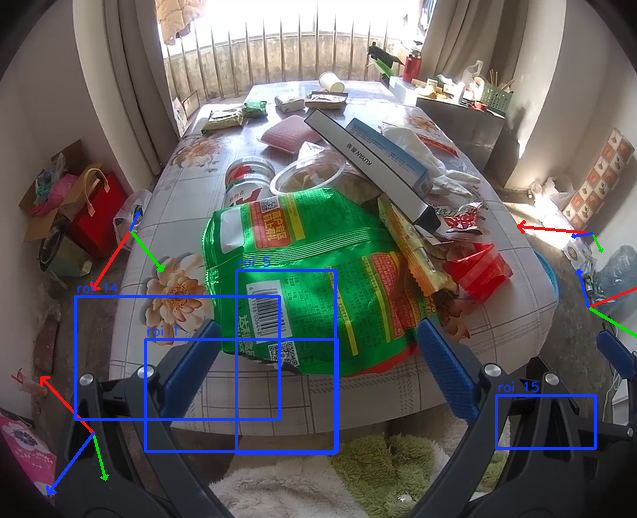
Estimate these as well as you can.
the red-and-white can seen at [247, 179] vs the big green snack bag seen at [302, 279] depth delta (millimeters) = 80
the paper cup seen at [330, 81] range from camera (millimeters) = 681
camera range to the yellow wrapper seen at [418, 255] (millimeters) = 181
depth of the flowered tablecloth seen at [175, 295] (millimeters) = 233
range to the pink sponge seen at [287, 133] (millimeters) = 376
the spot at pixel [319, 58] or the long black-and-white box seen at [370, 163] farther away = spot at pixel [319, 58]
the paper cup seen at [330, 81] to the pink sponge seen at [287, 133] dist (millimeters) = 495
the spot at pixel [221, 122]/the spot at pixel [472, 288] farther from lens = spot at pixel [221, 122]
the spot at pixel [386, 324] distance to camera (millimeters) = 161
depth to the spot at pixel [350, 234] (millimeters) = 189
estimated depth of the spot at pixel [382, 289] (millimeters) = 167
